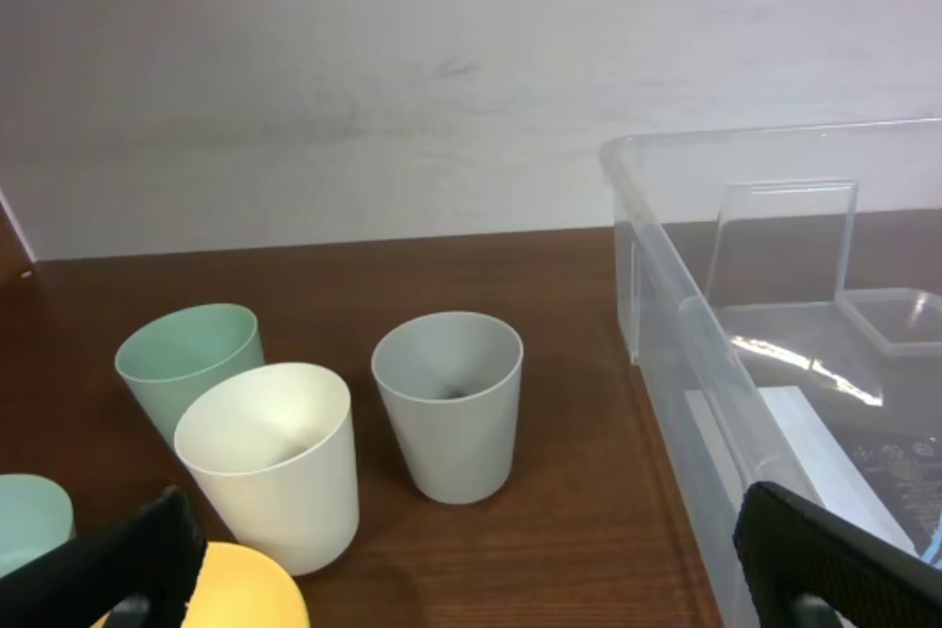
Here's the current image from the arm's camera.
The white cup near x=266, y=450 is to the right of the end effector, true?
No
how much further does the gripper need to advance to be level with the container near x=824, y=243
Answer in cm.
34cm
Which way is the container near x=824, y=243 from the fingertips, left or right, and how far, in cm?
Right: 26cm
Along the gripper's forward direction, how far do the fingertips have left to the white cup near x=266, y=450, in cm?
17cm
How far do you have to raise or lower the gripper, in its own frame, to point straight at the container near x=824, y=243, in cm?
Down: 7cm
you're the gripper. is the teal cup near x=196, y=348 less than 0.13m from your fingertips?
No
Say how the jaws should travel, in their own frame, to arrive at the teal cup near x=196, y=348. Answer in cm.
Left: 17cm, then down: 10cm, then forward: 24cm
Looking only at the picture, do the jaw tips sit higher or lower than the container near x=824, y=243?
Lower
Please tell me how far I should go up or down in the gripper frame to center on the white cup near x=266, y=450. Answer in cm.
Down: 13cm
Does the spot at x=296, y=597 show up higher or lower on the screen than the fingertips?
Lower
